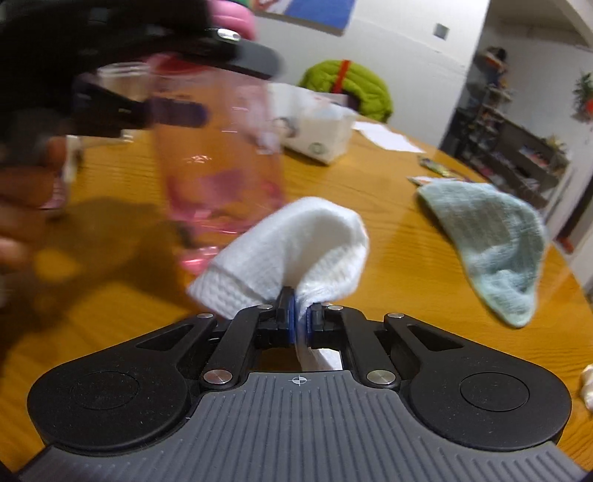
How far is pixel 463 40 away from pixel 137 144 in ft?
6.081

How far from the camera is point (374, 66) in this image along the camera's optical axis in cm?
136.0

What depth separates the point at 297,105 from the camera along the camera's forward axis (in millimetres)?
341

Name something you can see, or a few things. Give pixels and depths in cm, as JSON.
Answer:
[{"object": "table", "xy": [389, 230], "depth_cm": 27.3}, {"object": "white wipe", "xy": [292, 244], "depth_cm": 12.6}, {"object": "pale-blue cloth", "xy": [493, 244], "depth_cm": 24.3}]

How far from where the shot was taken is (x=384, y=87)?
4.234 feet

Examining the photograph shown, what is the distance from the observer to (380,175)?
1.273 ft

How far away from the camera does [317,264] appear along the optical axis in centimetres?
12.9

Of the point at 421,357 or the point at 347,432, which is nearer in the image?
the point at 347,432

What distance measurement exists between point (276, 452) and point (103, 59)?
130 mm

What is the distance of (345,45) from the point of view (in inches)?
50.89

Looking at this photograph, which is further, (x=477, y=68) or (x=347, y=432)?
(x=477, y=68)

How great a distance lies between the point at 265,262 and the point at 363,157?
35.8 cm

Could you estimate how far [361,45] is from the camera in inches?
50.46

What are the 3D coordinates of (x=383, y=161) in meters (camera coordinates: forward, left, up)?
(0.441, -0.135, 0.120)

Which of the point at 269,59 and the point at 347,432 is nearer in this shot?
the point at 347,432

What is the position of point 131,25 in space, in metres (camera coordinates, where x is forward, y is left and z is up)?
(0.061, 0.060, 0.072)

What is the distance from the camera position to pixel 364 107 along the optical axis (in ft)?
4.283

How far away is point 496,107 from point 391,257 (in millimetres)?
3706
